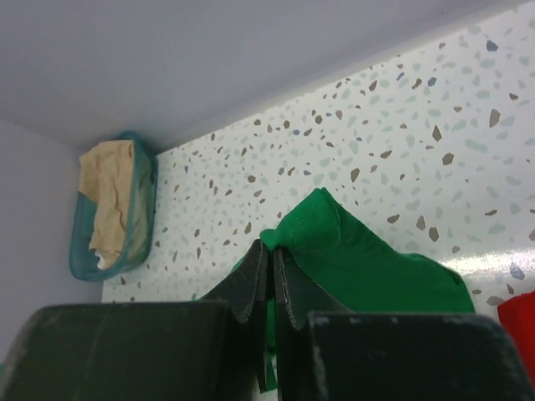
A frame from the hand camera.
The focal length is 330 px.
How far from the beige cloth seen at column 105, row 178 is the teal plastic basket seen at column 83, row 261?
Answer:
Roughly 22.3 centimeters
